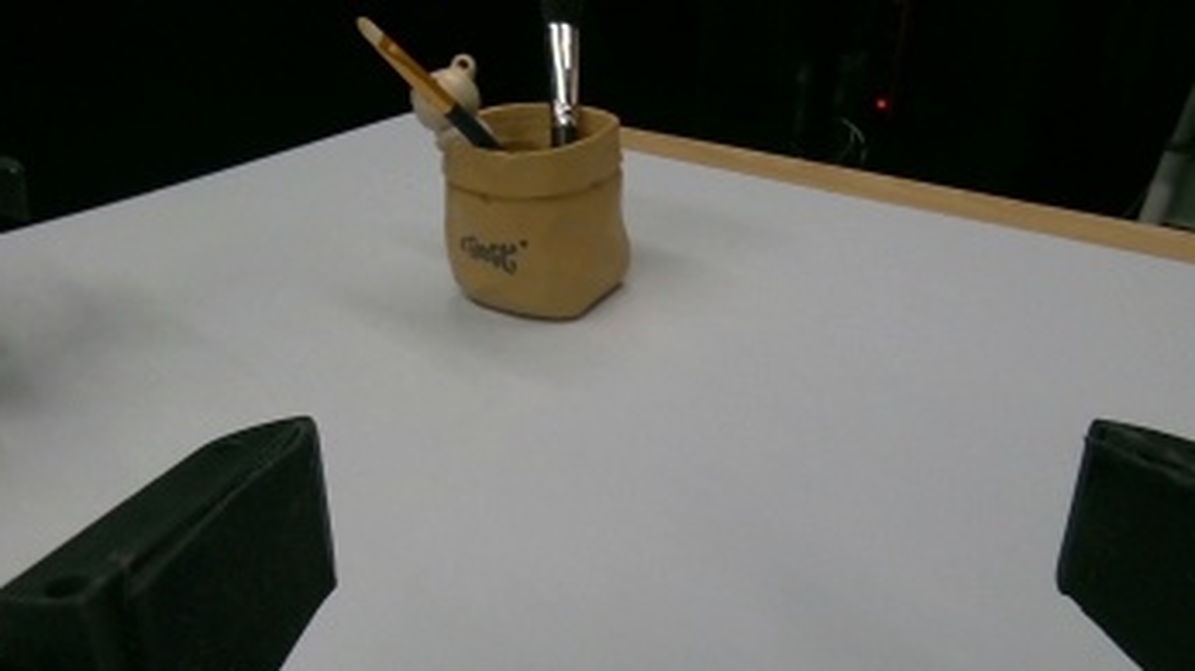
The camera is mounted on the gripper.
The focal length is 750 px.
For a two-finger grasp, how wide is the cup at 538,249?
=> My estimate is 7.7 centimeters.
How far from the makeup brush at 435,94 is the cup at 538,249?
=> Roughly 7.1 centimeters.
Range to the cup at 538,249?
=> I'd estimate 31.4 centimeters.
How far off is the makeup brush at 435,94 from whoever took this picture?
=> 28.4 centimeters or so.
